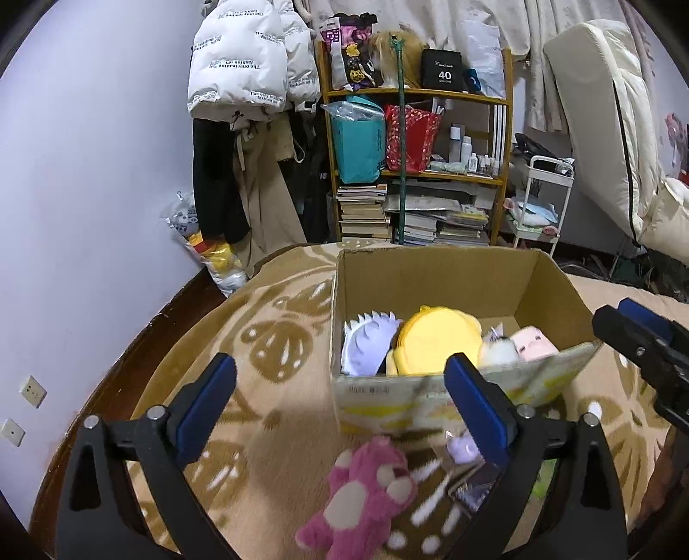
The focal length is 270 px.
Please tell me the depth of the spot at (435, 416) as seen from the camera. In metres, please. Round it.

0.19 metres

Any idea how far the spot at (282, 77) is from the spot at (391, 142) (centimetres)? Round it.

46 centimetres

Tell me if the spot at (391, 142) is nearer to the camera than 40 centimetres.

no

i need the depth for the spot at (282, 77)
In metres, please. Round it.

0.56 metres

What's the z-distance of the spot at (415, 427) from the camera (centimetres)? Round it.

21 centimetres

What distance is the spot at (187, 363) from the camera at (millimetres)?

359 millimetres

